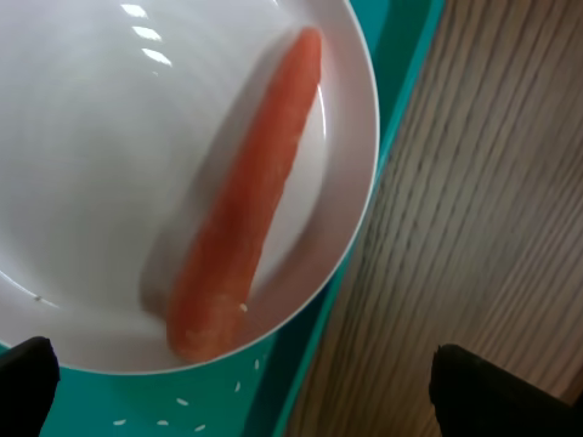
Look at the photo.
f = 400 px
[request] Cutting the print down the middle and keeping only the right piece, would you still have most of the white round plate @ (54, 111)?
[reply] no
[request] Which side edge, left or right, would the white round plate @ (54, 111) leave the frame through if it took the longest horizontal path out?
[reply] right
